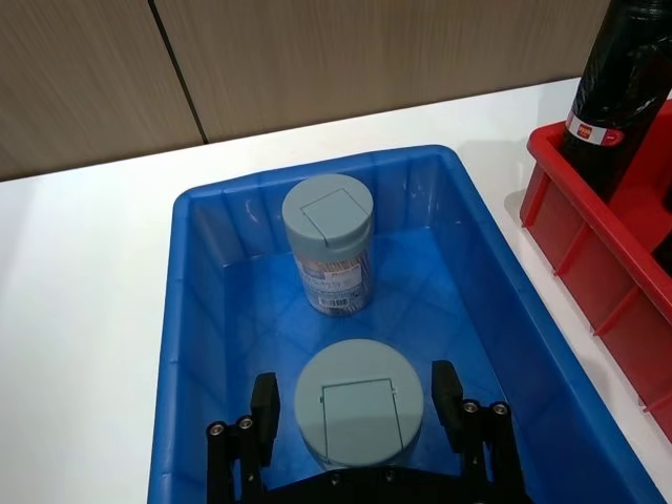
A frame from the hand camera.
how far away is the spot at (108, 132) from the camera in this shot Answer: Roughly 0.375 meters.
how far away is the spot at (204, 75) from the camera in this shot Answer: Roughly 0.355 meters.
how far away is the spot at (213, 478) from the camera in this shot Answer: Roughly 0.141 meters.
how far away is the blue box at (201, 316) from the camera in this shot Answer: Roughly 0.220 meters.
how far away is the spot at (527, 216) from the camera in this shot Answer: Roughly 0.296 meters.
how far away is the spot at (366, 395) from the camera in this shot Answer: Roughly 0.150 meters.
